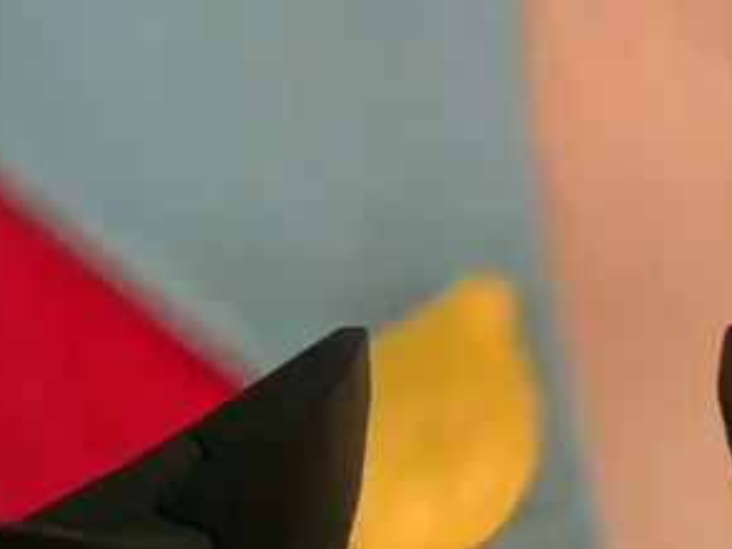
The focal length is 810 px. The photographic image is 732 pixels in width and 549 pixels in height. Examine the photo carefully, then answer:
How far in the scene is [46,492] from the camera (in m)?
0.064

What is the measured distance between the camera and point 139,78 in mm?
183

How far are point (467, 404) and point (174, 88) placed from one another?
9.5cm

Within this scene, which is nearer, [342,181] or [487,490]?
[487,490]

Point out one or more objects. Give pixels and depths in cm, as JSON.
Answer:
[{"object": "yellow lemon-shaped fruit", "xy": [437, 437], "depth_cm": 15.1}]

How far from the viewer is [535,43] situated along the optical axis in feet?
0.578

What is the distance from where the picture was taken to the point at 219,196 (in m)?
0.184

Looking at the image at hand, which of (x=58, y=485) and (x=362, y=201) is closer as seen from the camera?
(x=58, y=485)

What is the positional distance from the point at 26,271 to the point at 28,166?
0.024 meters

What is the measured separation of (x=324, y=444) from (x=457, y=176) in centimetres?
10.1

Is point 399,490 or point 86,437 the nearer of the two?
point 399,490

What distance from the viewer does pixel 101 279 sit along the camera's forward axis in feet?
0.618

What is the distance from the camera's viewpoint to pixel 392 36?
0.583 ft

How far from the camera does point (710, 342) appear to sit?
18.0cm

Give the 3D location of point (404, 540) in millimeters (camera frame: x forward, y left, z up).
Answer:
(152, -8, -48)

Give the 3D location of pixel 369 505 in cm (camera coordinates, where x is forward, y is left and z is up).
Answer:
(15.2, -0.1, -4.2)

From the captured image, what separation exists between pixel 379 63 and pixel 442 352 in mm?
67

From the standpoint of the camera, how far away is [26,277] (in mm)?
191
